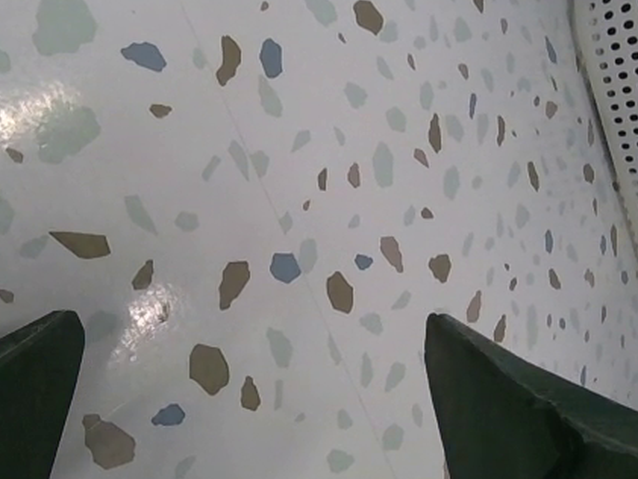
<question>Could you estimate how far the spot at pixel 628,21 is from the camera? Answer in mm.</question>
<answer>420 millimeters</answer>
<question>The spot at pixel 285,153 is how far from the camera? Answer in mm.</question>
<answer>230 millimeters</answer>
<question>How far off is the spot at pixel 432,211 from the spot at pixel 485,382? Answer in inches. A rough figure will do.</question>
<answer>8 inches</answer>
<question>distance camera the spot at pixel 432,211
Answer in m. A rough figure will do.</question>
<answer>0.30 meters</answer>
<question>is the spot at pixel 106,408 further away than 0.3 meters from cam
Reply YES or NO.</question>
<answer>NO</answer>
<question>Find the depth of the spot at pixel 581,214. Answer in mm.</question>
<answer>445 millimeters</answer>
